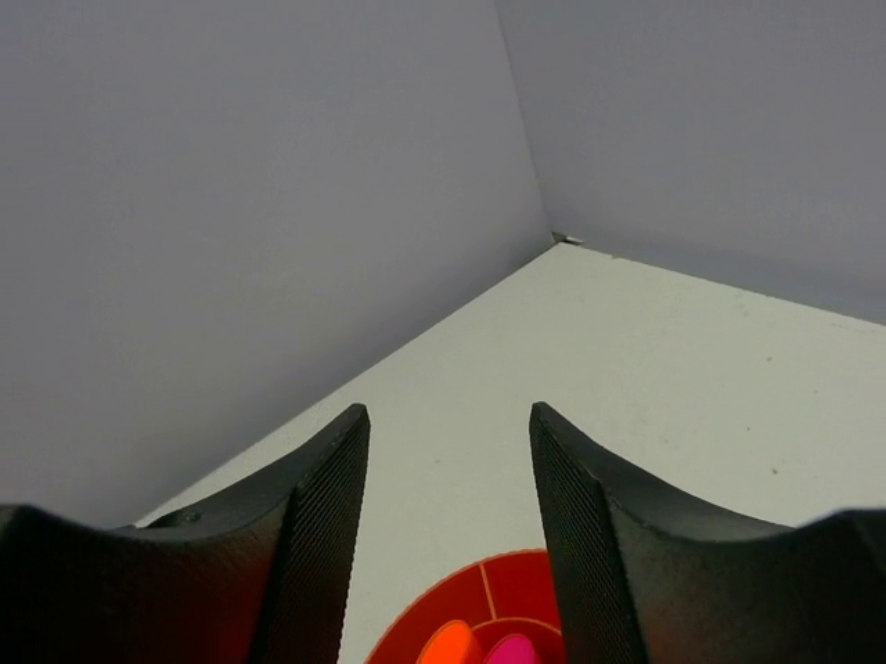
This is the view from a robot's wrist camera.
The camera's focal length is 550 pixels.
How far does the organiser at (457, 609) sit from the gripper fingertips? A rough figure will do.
13 cm

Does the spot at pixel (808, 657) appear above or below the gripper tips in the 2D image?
below

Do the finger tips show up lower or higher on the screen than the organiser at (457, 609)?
higher

